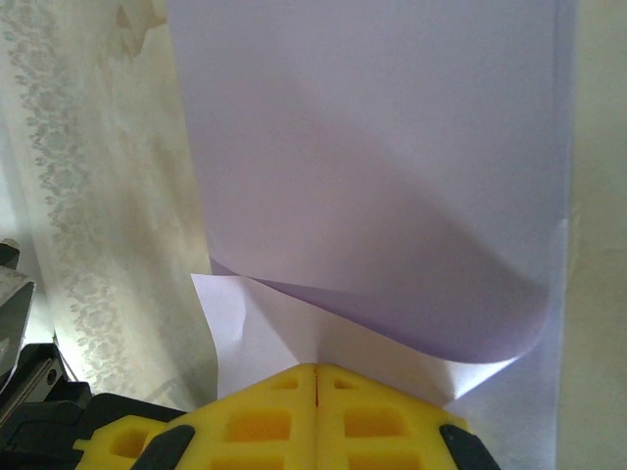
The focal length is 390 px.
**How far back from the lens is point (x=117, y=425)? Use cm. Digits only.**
12.5

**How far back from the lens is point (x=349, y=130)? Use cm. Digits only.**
7.4

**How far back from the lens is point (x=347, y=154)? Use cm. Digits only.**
7.5

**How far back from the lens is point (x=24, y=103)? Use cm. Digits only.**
48.8

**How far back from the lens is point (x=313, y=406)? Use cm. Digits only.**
7.0

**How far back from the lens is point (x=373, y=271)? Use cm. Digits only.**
7.6

